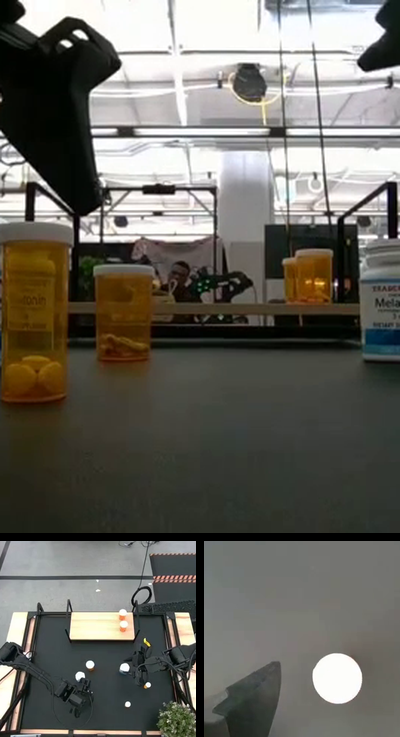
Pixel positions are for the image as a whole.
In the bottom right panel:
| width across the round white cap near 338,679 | 27 millimeters |
